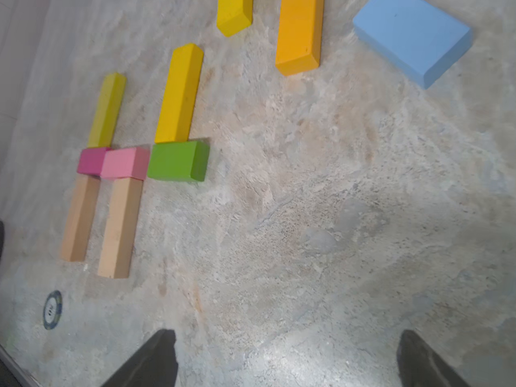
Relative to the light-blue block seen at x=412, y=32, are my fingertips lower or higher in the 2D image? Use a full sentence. In the 2D image, the fingertips appear lower than the light-blue block seen at x=412, y=32.
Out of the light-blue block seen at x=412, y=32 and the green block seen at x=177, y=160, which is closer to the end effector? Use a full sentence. Given the light-blue block seen at x=412, y=32 and the green block seen at x=177, y=160, the closer one to the gripper is the light-blue block.
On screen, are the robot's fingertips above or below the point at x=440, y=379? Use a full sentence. The robot's fingertips appear above the point at x=440, y=379 in the image.
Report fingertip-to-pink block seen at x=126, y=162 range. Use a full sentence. The gap from the gripper tips to the pink block seen at x=126, y=162 is around 9.8in.
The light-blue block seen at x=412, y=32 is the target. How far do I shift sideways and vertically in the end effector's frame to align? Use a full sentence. It's 2.7in to the right and 3.6in up in the gripper's frame.
